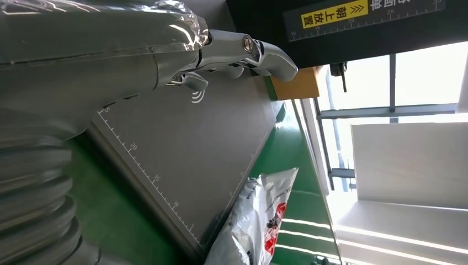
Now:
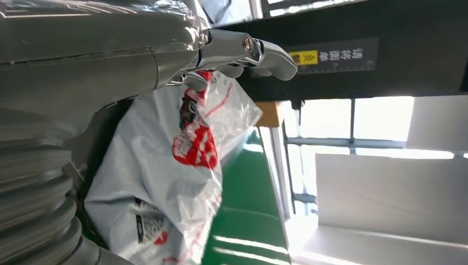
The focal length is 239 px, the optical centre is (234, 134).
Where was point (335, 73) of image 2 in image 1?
[391, 22]
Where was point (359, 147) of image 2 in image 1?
[402, 115]
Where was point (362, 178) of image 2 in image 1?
[405, 147]
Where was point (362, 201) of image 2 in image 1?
[406, 172]
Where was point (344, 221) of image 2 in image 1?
[387, 194]
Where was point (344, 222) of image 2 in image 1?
[386, 195]
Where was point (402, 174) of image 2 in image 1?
[454, 141]
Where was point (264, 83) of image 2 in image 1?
[303, 47]
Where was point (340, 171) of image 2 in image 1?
[379, 143]
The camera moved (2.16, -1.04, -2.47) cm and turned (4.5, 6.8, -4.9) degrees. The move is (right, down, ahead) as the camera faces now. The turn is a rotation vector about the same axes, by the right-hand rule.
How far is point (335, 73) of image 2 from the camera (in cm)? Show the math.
Match in image 1: (391, 22)
Lens distortion: small
With the camera's turn undone = (391, 22) rotated by (-4.5, -6.8, 4.9) degrees = (357, 62)
Shift in x = 357 - 335 = 22 px
Pixels from centre = 357 - 234 = 123 px
Depth = (focal length · move right - pixels from centre · move ahead) / shift = (239 · 2.16 - 123 · (-2.47)) / 22 = (516.24 - (-303.81)) / 22 = 820.05 / 22 = 37.3 cm
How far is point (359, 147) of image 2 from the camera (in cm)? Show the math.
Match in image 1: (402, 115)
Lens distortion: small
With the camera's turn undone = (402, 115) rotated by (-4.5, -6.8, 4.9) degrees = (363, 147)
Shift in x = 363 - 359 = 4 px, too small to triangulate
Depth ≈ 278.2 cm
